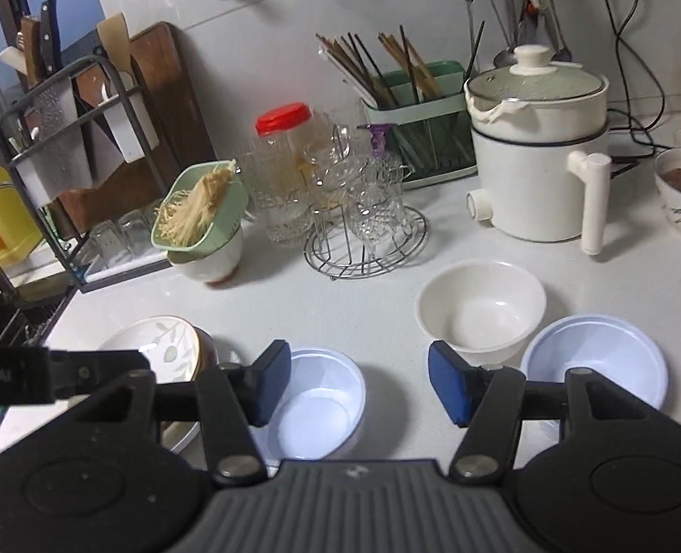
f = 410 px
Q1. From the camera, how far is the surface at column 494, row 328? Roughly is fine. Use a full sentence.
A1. From where the picture was taken, the surface at column 494, row 328 is about 14 in away.

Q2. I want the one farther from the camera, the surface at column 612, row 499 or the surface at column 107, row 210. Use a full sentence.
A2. In terms of distance to the camera, between the surface at column 612, row 499 and the surface at column 107, row 210 the larger belongs to the surface at column 107, row 210.

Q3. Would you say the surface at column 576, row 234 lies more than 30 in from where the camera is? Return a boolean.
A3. False

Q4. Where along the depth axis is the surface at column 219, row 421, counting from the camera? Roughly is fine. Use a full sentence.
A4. From where the picture was taken, the surface at column 219, row 421 is about 3 in away.

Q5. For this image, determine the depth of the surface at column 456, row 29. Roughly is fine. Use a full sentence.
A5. The distance from the camera to the surface at column 456, row 29 is 22 in.

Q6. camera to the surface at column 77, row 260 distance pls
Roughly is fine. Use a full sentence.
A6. Looking through the camera, the surface at column 77, row 260 is about 26 in away.

